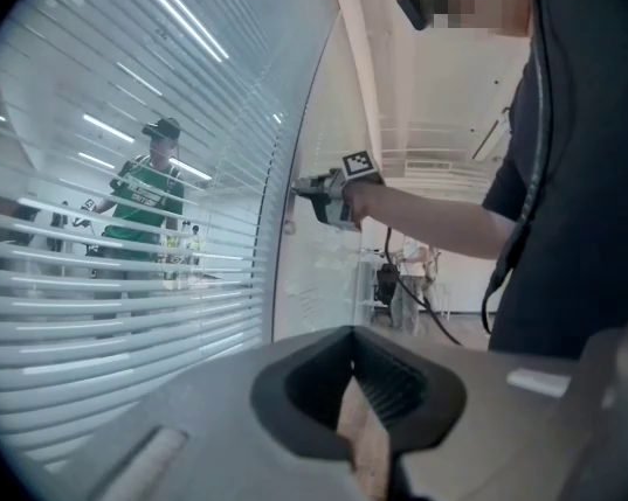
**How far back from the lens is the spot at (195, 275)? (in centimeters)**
24.6 centimetres

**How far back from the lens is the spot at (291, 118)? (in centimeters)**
38.9 centimetres

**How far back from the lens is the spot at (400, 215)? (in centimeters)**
28.7 centimetres

